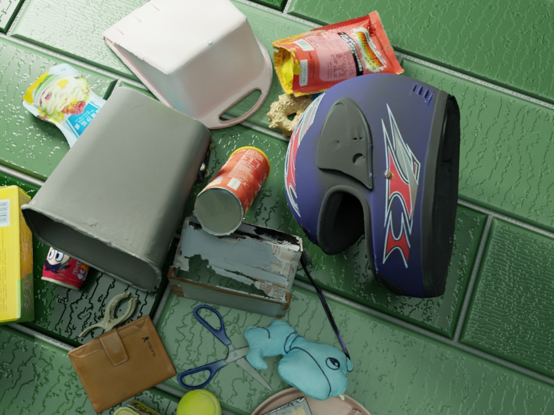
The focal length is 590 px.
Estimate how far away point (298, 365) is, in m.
0.84
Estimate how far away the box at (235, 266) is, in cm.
87.5
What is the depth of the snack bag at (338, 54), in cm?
98.2
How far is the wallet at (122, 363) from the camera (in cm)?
88.0
